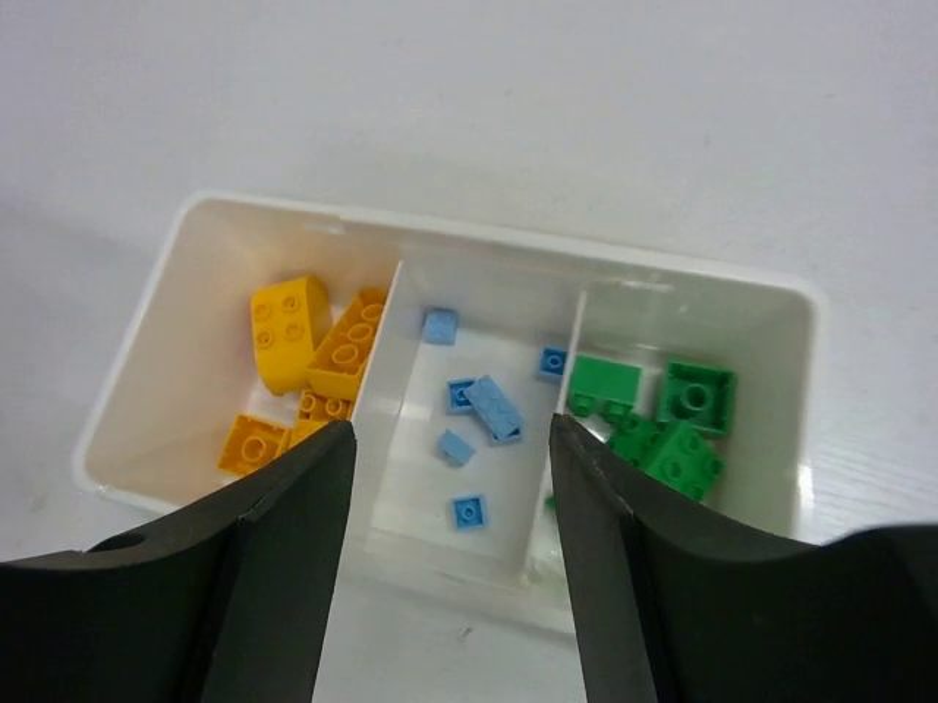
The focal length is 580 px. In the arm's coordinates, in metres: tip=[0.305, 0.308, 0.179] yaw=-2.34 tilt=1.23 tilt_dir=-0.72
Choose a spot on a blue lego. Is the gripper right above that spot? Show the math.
Blue lego: pixel (466, 508)
Where the gripper would land: (504, 498)
Error right in the picture ≈ -0.018 m
Error up in the picture ≈ -0.005 m
Picture right, in the arm's axes = (cos(yaw), sin(yaw)) = (cos(-2.34), sin(-2.34)) = (-0.696, -0.718)
Picture up, in the arm's axes = (-sin(yaw), cos(yaw)) = (0.718, -0.696)
Move = error right × picture right + error up × picture up = -0.018 × (-0.696, -0.718) + (-0.005) × (0.718, -0.696) = (0.009, 0.016) m
Goal = tip + move = (0.305, 0.308) + (0.009, 0.016) = (0.314, 0.324) m
Length of the move = √(0.009² + 0.016²) = 0.018 m
Lined up (within 0.02 m)? 0.018 < 0.02, so yes
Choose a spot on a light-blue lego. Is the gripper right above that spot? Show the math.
Light-blue lego: pixel (458, 450)
Where the gripper would land: (504, 498)
Error right in the picture ≈ -0.021 m
Error up in the picture ≈ 0.022 m
Picture right, in the arm's axes = (cos(yaw), sin(yaw)) = (cos(-2.34), sin(-2.34)) = (-0.696, -0.718)
Picture up, in the arm's axes = (-sin(yaw), cos(yaw)) = (0.718, -0.696)
Move = error right × picture right + error up × picture up = -0.021 × (-0.696, -0.718) + 0.022 × (0.718, -0.696) = (0.030, 0.000) m
Goal = tip + move = (0.305, 0.308) + (0.030, 0.000) = (0.335, 0.308) m
Length of the move = √(0.030² + 0.000²) = 0.030 m
Lined up (within 0.02 m)? 0.030 ≥ 0.02, so no
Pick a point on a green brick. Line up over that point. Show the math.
Green brick: pixel (698, 394)
Where the gripper would land: (504, 498)
Error right in the picture ≈ 0.097 m
Error up in the picture ≈ 0.044 m
Picture right, in the arm's axes = (cos(yaw), sin(yaw)) = (cos(-2.34), sin(-2.34)) = (-0.696, -0.718)
Picture up, in the arm's axes = (-sin(yaw), cos(yaw)) = (0.718, -0.696)
Move = error right × picture right + error up × picture up = 0.097 × (-0.696, -0.718) + 0.044 × (0.718, -0.696) = (-0.036, -0.100) m
Goal = tip + move = (0.305, 0.308) + (-0.036, -0.100) = (0.269, 0.208) m
Length of the move = √((-0.036)² + (-0.100)²) = 0.106 m
Lined up to begin with (within 0.02 m)? 0.106 ≥ 0.02, so no
